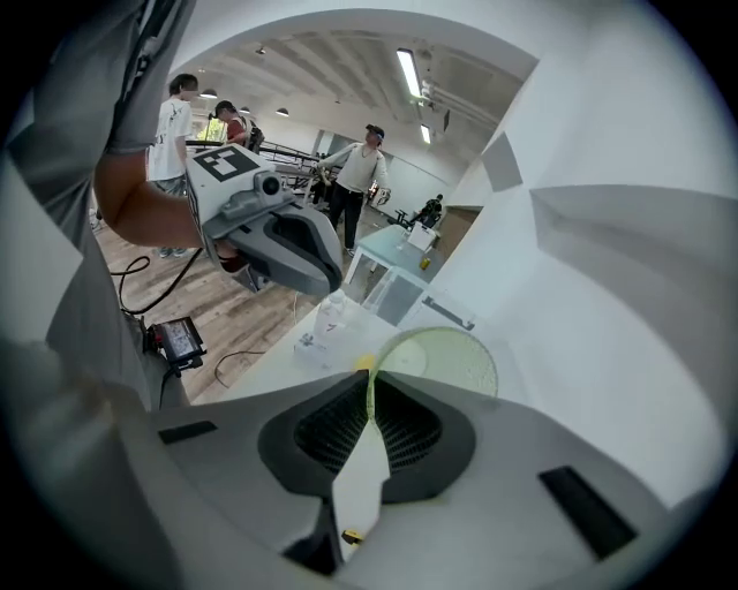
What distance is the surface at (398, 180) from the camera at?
roughly 181.9 in
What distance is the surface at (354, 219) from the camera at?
roughly 99.8 in
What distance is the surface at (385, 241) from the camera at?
roughly 60.4 in
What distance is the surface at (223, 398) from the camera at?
roughly 11.3 in
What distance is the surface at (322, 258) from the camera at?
roughly 5.1 in
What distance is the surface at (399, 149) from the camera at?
roughly 162.5 in
